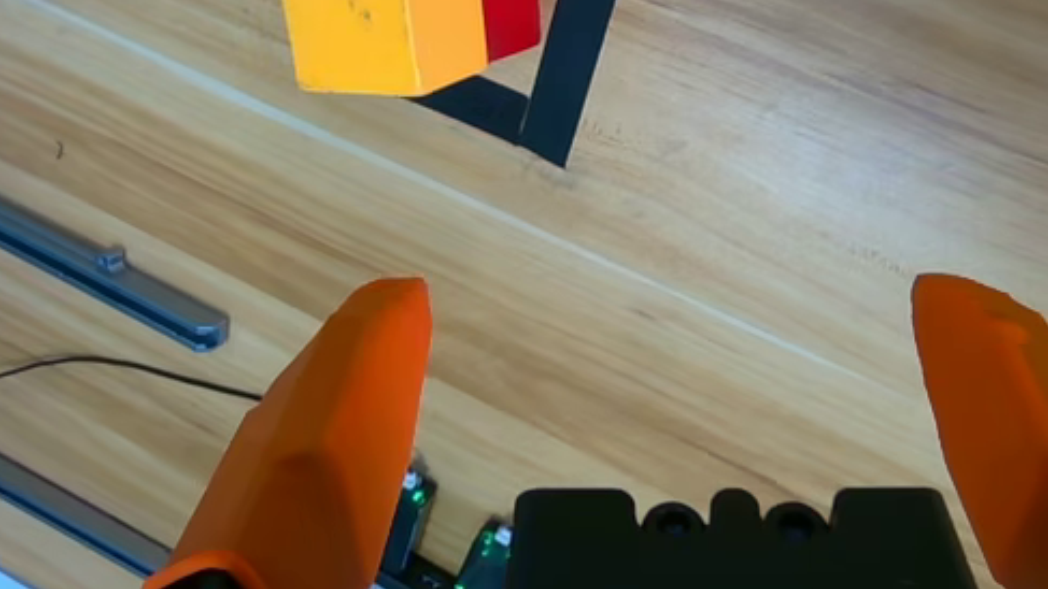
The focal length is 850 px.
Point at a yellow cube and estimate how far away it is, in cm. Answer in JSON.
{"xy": [384, 16], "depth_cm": 21.9}
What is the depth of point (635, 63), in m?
0.286
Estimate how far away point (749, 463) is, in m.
0.336
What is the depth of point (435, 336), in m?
0.363
